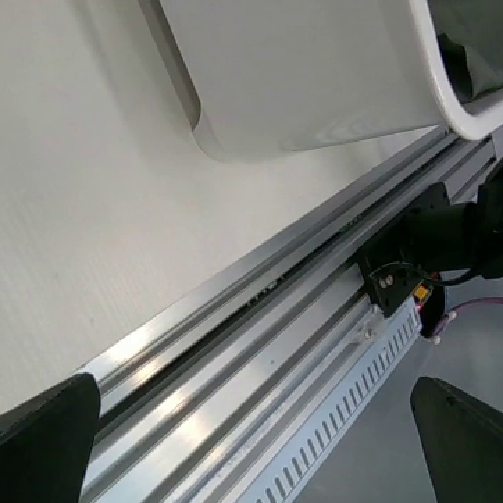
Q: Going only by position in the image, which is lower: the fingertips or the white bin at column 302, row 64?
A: the fingertips
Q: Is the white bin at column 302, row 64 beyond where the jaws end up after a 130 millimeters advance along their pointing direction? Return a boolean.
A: true
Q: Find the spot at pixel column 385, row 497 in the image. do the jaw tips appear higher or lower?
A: higher
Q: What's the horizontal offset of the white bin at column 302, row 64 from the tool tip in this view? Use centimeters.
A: right by 1.8
